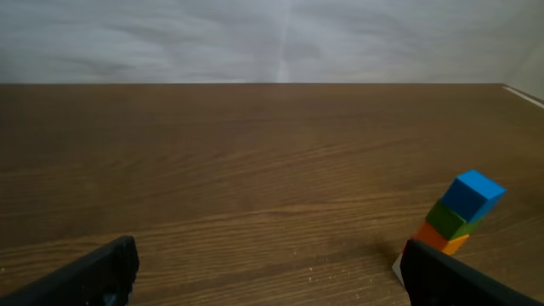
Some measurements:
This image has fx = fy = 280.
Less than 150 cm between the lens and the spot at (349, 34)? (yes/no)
yes
